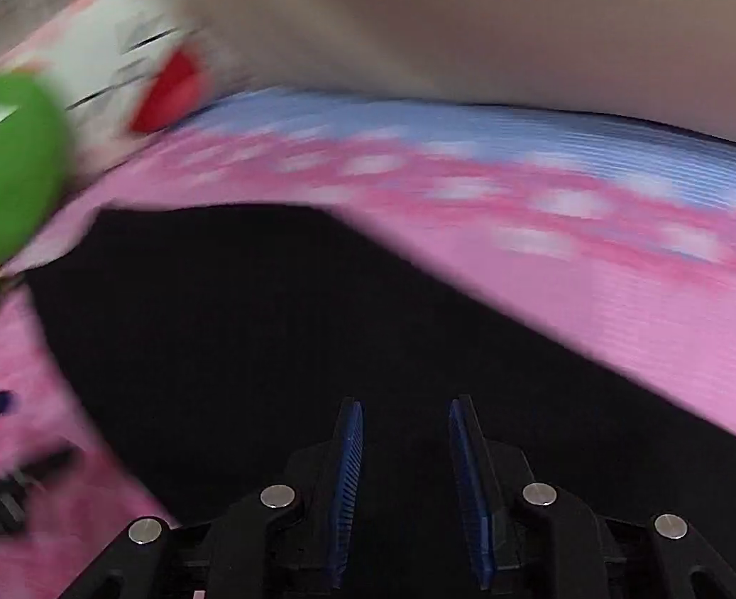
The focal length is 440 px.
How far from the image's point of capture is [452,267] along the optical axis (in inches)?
13.42

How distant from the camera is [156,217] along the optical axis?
48.8cm

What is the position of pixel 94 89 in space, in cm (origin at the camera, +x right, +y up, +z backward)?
(-45.9, 34.4, -56.6)

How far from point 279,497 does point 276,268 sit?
0.298 meters

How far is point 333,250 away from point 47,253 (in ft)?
1.665

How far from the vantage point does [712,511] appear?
0.520 ft

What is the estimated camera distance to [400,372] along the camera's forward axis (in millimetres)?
272

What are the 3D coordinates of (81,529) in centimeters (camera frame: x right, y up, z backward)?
(-21.1, -16.4, -23.7)

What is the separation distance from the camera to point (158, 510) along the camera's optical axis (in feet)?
0.786

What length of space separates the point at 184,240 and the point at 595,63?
419mm

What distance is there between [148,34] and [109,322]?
0.525m

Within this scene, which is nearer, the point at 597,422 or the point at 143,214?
the point at 597,422

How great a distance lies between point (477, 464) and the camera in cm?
8.7

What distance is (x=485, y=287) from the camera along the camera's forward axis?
319 mm

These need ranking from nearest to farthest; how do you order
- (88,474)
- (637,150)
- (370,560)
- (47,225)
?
(370,560)
(88,474)
(637,150)
(47,225)

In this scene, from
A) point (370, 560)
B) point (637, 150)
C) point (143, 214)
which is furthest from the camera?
point (143, 214)

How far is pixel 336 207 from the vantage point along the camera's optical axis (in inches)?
17.26

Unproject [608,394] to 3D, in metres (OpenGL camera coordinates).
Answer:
(0.141, -0.056, -0.228)

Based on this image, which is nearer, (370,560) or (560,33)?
(370,560)

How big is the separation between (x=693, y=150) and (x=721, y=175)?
0.179 feet

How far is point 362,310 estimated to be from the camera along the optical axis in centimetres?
31.2

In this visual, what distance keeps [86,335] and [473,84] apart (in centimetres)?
45.7
